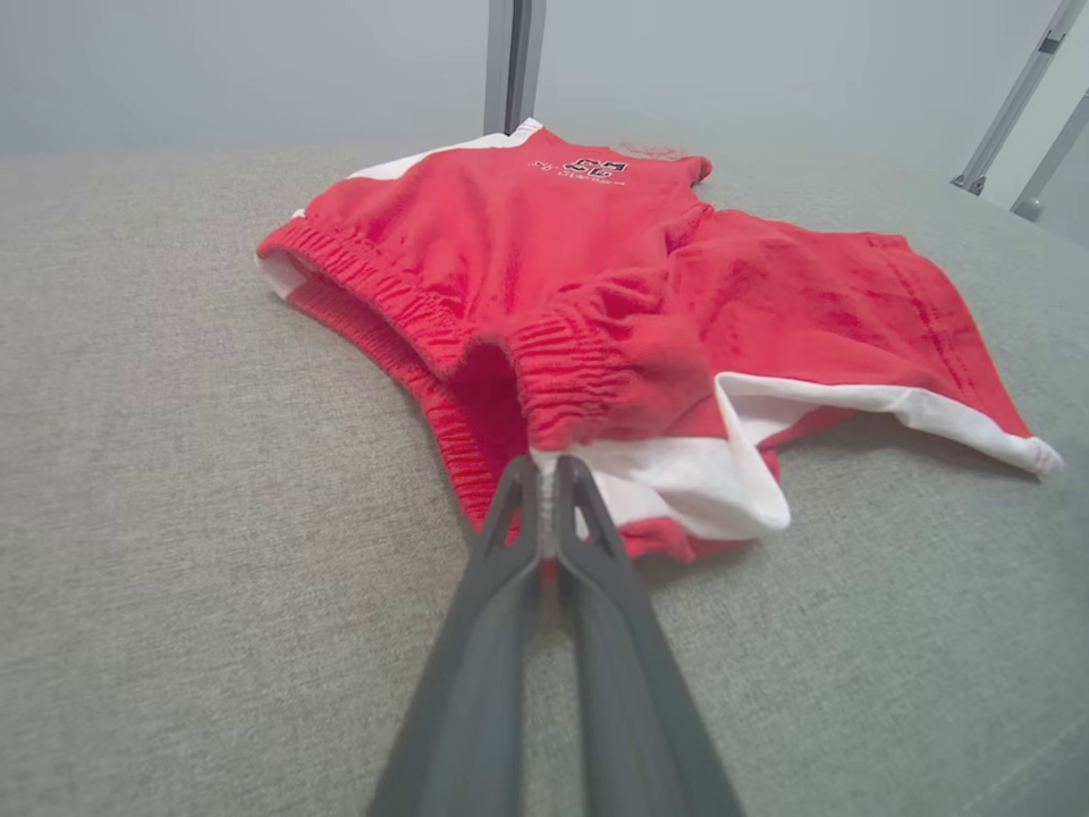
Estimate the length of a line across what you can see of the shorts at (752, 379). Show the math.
Physical size ≈ 31.0 cm
Edge pixels: (259, 268), (1053, 447)
Size in pixels = √((1053 - 259)² + (447 - 268)²) = 814 px
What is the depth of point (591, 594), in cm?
7.1
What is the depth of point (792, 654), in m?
0.153
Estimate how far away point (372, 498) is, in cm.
16.1
